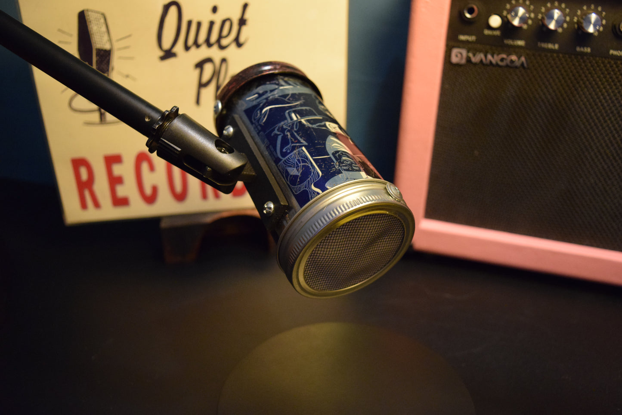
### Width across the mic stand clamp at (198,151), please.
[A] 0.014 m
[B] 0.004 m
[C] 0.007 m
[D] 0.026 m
[D] 0.026 m

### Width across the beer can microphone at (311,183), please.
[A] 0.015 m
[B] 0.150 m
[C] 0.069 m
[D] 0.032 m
[C] 0.069 m

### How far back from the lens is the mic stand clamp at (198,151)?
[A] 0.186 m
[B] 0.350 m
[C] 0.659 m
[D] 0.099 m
[B] 0.350 m

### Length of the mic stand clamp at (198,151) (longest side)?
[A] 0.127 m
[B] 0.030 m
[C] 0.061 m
[C] 0.061 m

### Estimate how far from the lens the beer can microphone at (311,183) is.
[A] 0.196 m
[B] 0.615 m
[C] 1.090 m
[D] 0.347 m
[D] 0.347 m

